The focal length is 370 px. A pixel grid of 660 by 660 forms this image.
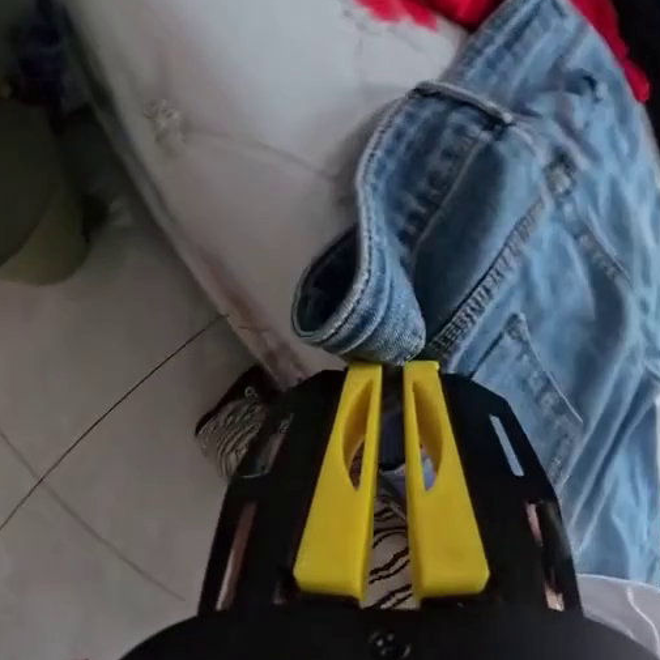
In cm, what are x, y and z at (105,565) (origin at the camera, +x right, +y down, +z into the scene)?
(-66.6, 62.8, 80.4)

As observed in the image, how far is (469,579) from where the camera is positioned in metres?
0.053

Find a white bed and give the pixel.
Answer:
(199, 50)

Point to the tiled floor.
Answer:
[3,456]

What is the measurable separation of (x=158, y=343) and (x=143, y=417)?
7.77 inches

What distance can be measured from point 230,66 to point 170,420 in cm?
92.1

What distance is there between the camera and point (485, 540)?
60 millimetres

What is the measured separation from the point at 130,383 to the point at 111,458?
0.674 ft

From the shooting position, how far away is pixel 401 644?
0.042m

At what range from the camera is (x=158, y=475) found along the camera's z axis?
0.898 metres

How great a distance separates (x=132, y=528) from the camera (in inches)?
33.67

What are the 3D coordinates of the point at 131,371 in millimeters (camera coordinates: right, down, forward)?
(-522, 98, 893)

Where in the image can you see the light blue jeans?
[552,246]

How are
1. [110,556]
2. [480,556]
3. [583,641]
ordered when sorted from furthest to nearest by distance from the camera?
[110,556] → [480,556] → [583,641]

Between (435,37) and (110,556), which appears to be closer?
(435,37)

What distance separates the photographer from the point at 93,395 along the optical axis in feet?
2.793

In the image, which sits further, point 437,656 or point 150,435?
point 150,435

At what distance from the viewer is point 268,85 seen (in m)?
0.165

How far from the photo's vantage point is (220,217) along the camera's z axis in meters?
0.199

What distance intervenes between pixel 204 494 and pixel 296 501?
1.014 metres
